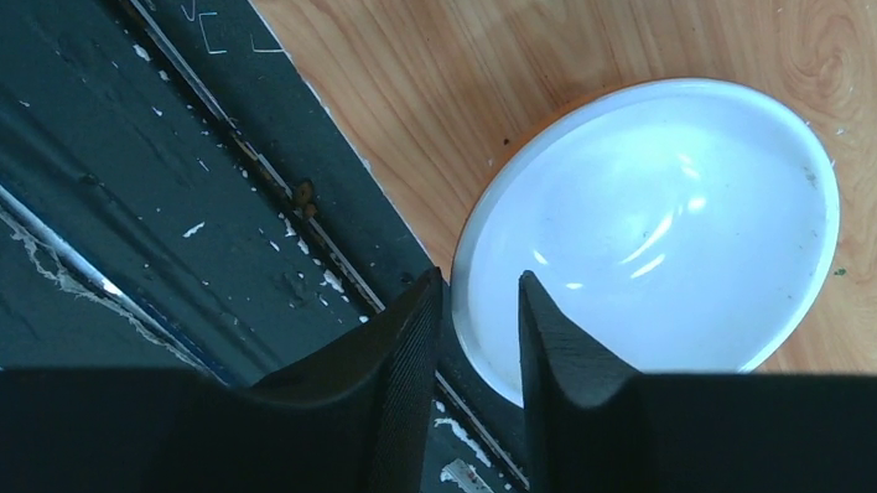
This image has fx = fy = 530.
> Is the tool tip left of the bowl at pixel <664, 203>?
yep
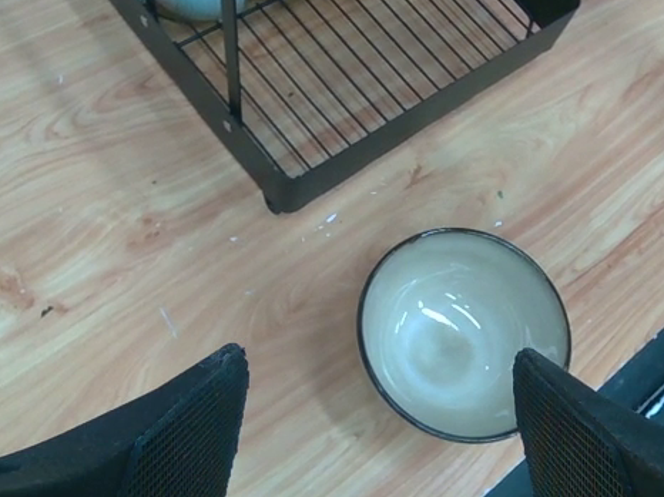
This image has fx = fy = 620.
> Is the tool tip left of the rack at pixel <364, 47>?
nope
